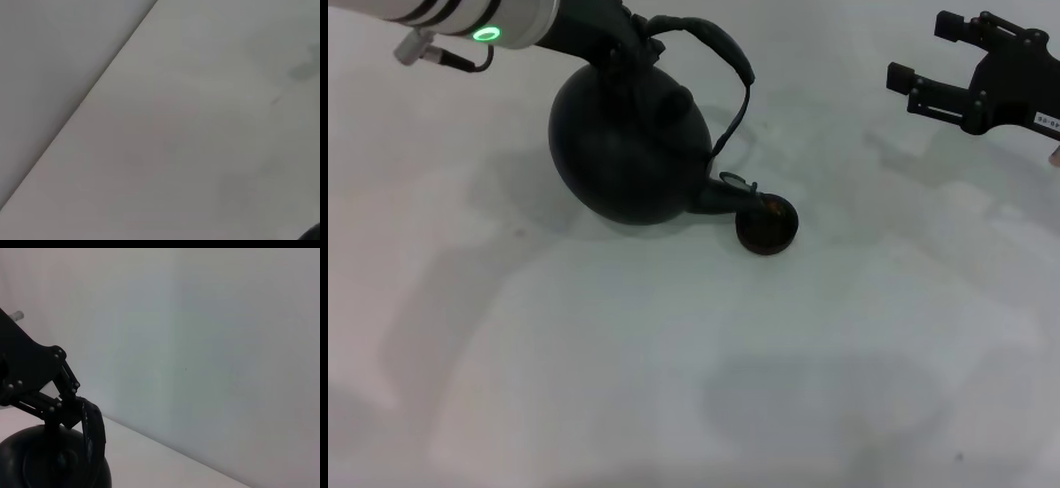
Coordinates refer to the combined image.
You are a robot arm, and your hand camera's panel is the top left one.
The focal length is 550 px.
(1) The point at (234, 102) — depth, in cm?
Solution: 44.0
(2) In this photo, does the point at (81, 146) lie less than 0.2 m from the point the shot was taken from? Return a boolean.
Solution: False
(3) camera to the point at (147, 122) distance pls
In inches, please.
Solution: 17.5
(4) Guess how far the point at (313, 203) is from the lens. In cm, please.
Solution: 38.0
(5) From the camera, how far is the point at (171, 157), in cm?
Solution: 42.2
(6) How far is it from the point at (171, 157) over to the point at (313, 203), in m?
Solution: 0.104
